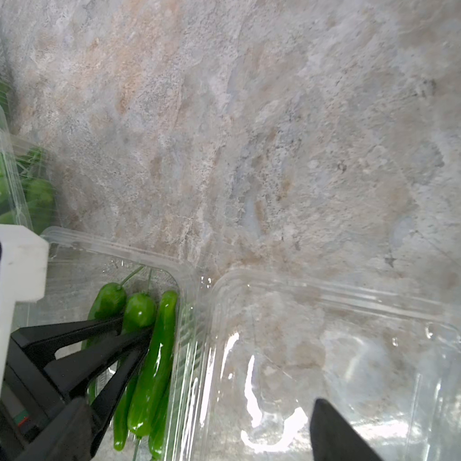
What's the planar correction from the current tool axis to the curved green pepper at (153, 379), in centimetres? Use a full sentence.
The sideways and vertical offset from the gripper's axis to the curved green pepper at (153, 379) is 3.7 centimeters left and 8.7 centimeters down.

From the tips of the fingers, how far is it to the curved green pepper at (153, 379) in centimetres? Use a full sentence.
From the fingertips, the distance to the curved green pepper at (153, 379) comes to 12.8 centimeters.

